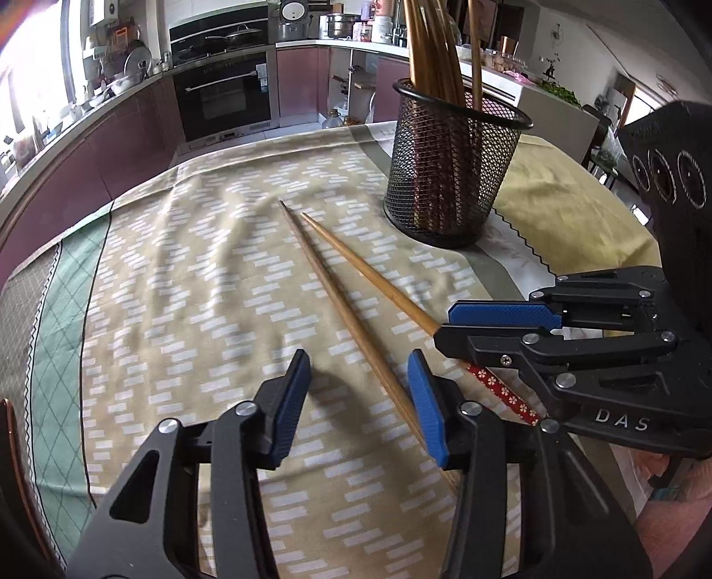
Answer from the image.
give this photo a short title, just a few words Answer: grippers over chopsticks in a kitchen
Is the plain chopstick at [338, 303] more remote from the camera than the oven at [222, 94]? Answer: No
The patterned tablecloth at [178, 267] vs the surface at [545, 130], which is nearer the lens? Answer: The patterned tablecloth at [178, 267]
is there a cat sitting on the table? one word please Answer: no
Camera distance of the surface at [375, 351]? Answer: 13.0 cm
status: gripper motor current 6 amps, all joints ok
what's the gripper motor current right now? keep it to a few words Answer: 6 amps
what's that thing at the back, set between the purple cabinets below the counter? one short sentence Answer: it's a black built-in oven.
